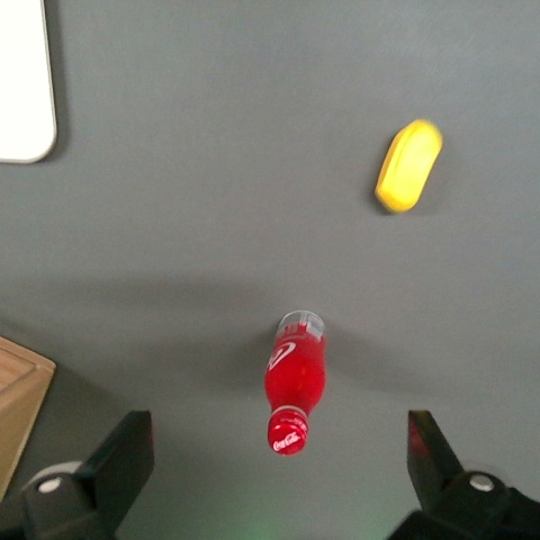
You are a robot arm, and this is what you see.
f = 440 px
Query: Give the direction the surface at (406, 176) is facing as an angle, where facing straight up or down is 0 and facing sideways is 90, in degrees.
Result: approximately 11 deg
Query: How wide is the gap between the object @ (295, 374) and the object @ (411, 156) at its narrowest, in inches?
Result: approximately 5.2 inches
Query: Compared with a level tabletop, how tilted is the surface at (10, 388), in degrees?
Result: approximately 89 deg
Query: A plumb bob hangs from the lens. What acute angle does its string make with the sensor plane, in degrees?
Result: approximately 74 deg
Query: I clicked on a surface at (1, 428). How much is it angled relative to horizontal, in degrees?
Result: approximately 88 deg
